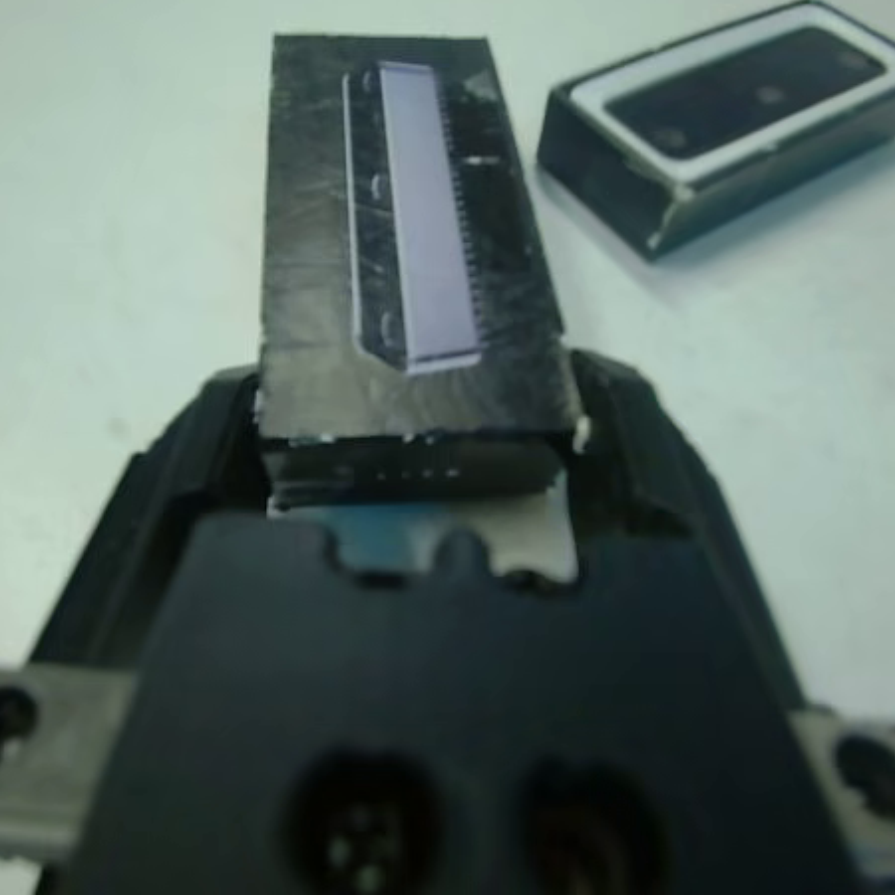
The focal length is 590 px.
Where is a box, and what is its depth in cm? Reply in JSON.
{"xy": [416, 376], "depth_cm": 9.4}
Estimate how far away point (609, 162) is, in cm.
14.5
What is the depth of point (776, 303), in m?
0.143
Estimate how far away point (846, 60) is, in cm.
16.3
